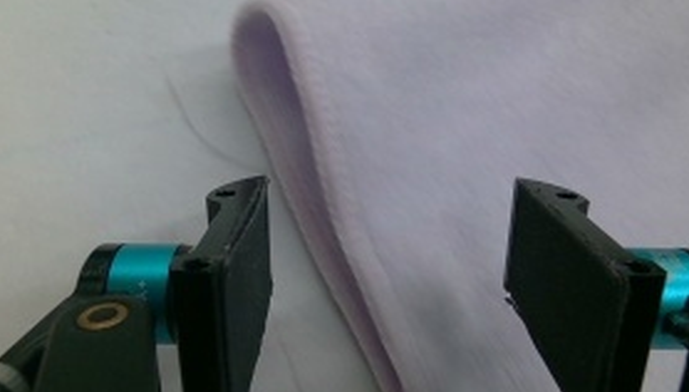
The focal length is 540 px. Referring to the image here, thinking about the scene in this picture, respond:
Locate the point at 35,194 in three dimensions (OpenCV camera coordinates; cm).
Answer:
(-6.6, 0.0, 11.4)

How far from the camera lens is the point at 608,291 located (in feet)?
0.229

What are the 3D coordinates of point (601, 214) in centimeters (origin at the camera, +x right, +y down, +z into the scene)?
(6.7, 0.5, 14.2)

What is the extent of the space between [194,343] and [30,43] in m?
0.104

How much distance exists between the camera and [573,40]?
0.177 meters

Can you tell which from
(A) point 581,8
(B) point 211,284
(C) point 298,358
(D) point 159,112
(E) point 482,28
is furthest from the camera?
(A) point 581,8

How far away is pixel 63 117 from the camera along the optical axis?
12.5 centimetres

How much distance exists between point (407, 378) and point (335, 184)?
45 millimetres

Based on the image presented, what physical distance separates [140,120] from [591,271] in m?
0.104

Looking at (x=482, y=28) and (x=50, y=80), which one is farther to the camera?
(x=482, y=28)

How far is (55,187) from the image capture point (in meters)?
0.116

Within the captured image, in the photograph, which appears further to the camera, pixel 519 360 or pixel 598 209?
pixel 598 209

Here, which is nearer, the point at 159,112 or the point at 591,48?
the point at 159,112

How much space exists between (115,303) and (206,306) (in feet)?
0.037

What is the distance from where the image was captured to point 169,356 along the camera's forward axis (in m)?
0.088

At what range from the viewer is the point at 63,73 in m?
0.131

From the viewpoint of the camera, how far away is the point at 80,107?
0.127 metres

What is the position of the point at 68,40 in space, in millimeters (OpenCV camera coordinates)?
(-71, -40, 136)

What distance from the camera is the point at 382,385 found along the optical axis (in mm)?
111

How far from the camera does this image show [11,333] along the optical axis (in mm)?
100

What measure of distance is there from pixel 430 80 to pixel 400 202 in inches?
1.34

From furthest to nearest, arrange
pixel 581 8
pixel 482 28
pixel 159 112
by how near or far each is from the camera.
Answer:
pixel 581 8, pixel 482 28, pixel 159 112
